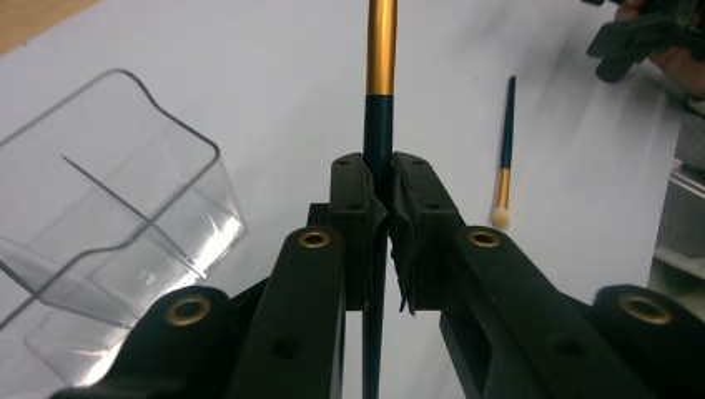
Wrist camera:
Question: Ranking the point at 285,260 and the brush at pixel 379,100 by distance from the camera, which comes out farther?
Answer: Looks like the brush at pixel 379,100.

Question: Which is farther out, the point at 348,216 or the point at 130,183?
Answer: The point at 130,183, it's more distant.

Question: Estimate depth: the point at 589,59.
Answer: It's roughly 35.2 centimetres from the lens.

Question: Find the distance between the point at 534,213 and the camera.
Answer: 26.6 centimetres from the camera.

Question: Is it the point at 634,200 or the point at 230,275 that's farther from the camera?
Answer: I'd go with the point at 634,200.

